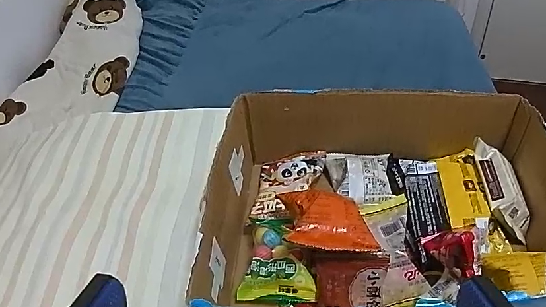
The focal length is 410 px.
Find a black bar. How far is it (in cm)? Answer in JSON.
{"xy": [426, 203], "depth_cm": 38.7}
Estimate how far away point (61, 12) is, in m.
1.186
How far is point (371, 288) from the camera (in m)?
0.328
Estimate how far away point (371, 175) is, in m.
0.414
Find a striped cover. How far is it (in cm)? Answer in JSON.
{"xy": [76, 226], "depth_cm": 43.2}
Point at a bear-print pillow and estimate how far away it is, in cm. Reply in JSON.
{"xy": [76, 67], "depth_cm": 109.1}
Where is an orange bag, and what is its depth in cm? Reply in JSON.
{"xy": [330, 222], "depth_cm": 32.3}
